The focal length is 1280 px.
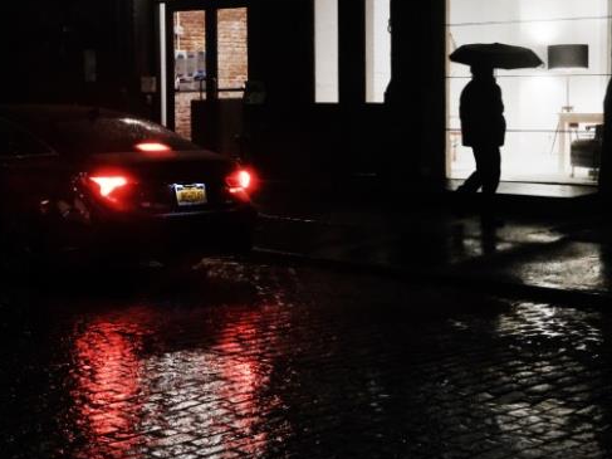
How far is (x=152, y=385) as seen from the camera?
7019 millimetres

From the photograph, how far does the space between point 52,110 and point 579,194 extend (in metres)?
7.20

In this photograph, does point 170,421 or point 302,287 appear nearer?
point 170,421

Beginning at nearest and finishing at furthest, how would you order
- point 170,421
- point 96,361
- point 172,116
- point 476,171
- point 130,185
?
point 170,421 → point 96,361 → point 130,185 → point 476,171 → point 172,116

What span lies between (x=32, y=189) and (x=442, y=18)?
28.8 ft

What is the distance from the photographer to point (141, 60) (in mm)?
22029

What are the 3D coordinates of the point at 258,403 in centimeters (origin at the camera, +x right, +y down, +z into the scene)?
(-25, 90, 662)

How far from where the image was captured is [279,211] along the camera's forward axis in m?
16.1

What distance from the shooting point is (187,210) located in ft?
34.6

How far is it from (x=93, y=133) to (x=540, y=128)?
8.13 meters

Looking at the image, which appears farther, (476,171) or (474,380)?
(476,171)

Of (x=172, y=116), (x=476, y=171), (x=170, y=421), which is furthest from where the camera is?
(x=172, y=116)

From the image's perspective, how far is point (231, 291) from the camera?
1051cm

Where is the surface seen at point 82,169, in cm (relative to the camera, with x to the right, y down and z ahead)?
(-183, -49, 1048)

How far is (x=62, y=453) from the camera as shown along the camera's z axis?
5.69 metres

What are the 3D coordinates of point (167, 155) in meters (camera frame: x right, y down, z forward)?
(-1.15, -0.62, 10.69)

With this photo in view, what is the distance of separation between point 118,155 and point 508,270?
136 inches

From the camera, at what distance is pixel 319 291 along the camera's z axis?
10487 millimetres

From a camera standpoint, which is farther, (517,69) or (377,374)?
(517,69)

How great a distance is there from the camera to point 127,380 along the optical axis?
7146 mm

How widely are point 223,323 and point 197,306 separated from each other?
0.79m

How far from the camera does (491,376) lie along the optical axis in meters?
7.21

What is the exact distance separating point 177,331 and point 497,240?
5.28m
